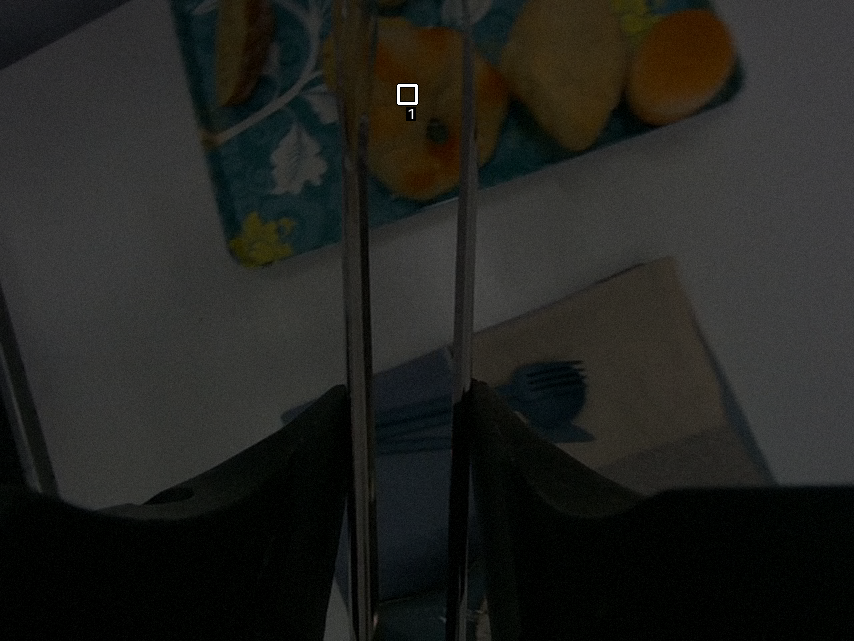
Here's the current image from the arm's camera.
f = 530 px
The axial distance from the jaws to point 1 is 238 mm.
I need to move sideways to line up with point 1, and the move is 7 mm left.
